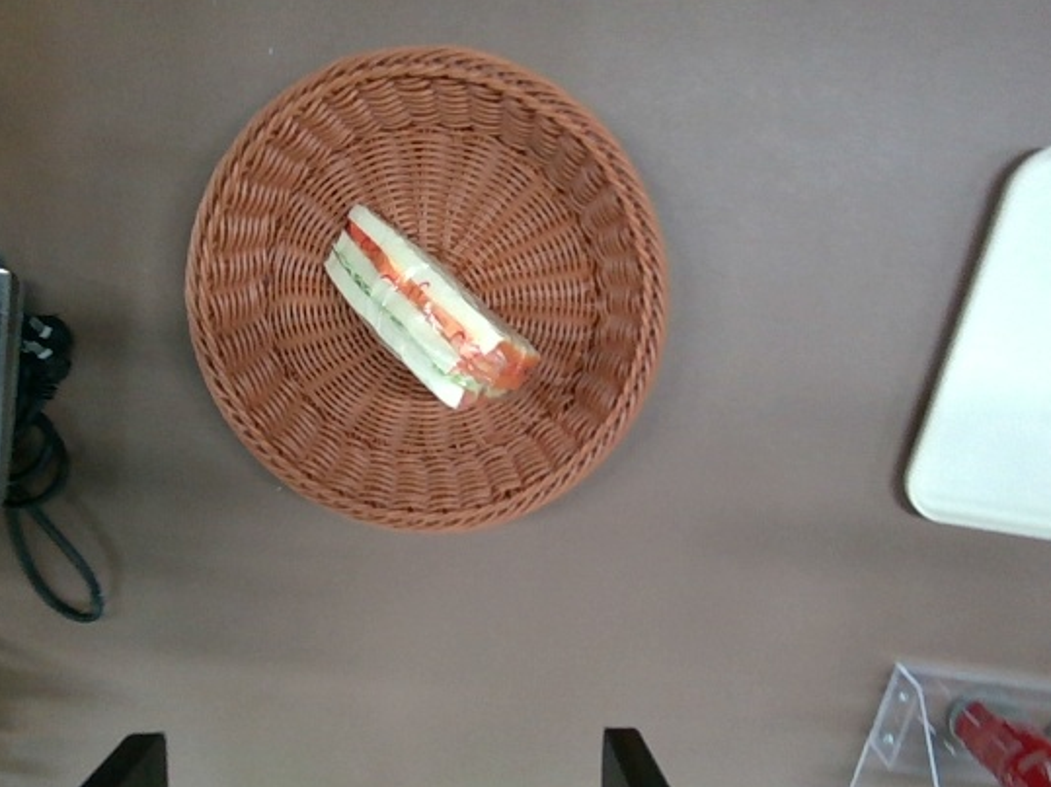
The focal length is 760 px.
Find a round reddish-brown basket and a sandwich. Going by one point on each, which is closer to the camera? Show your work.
Round reddish-brown basket: at (303, 443), depth ~ 50.1 cm
Sandwich: at (428, 308), depth ~ 41.3 cm
Compare the depths: 41.3 < 50.1
Answer: sandwich
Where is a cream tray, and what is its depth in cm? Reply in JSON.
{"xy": [1034, 351], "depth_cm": 52.8}
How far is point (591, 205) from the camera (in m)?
0.470
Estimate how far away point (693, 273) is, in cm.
51.2
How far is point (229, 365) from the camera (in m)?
0.473
